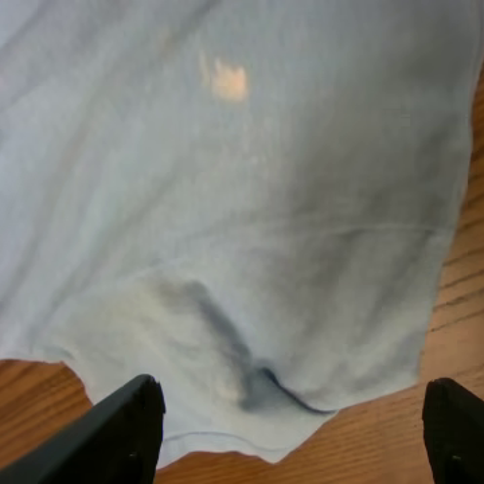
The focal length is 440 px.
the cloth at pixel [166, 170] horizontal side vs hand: left
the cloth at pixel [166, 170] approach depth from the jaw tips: 0.108 metres
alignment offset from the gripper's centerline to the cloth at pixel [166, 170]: left: 0.054 metres / up: 0.022 metres
